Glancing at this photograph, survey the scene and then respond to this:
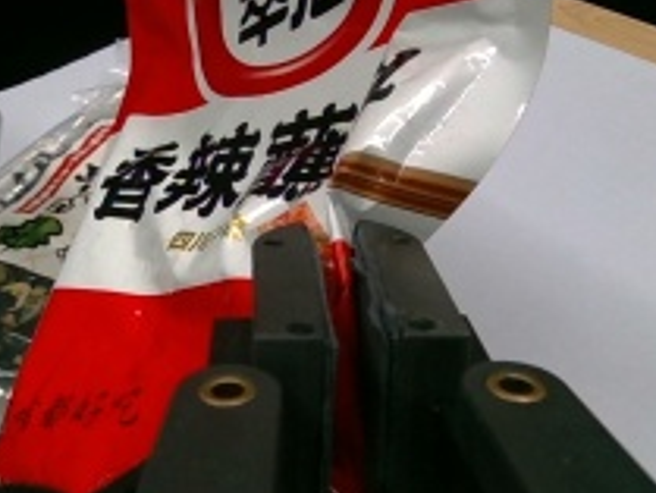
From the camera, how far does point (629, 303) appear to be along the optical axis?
0.300m

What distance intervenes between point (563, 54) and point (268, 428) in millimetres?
431

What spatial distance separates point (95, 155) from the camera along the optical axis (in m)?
0.358

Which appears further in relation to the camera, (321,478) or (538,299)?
(538,299)

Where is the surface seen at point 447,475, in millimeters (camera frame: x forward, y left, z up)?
(79, -13, -26)

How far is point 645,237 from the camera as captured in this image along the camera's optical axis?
32.6cm

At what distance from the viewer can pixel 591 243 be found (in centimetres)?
32.5

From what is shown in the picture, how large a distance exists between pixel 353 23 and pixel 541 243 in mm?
223

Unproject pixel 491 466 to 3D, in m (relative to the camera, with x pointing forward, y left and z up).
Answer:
(0.064, -0.015, -0.020)

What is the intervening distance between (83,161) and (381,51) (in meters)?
0.274

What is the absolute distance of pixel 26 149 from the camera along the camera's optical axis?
1.228ft

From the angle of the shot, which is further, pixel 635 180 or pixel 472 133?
pixel 635 180

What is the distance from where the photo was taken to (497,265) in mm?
318

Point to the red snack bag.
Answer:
[302, 58]

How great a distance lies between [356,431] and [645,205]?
0.296 metres

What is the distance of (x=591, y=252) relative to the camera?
1.054 ft

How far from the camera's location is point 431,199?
0.100 metres

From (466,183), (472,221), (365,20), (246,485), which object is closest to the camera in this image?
(246,485)
